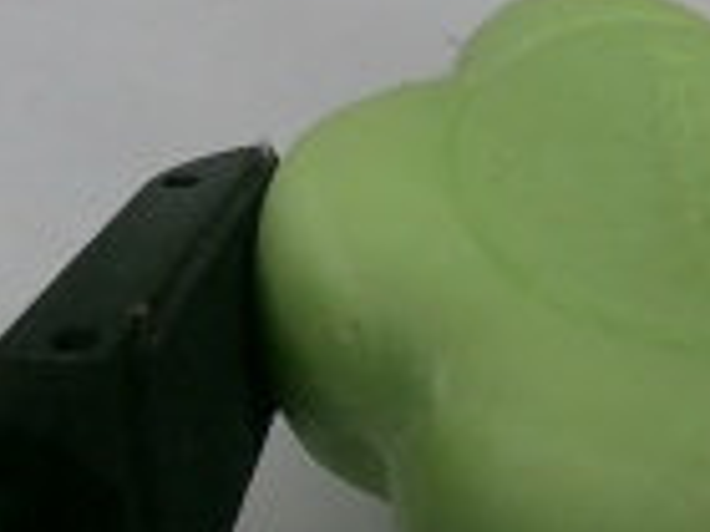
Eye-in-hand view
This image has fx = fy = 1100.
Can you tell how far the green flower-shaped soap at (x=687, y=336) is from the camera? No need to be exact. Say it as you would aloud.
seven centimetres
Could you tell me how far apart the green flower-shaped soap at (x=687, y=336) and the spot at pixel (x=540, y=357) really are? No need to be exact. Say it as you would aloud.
one centimetre
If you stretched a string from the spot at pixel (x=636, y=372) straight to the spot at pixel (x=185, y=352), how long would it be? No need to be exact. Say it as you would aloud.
three centimetres
